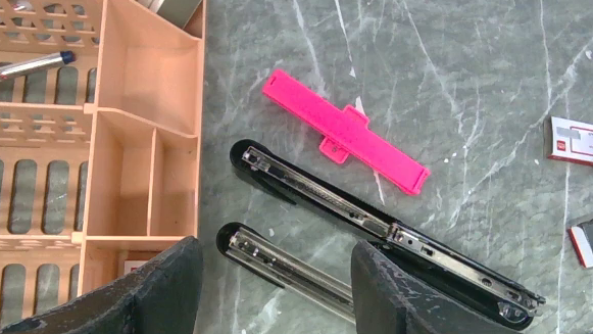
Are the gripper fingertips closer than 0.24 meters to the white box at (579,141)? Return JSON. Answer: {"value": false}
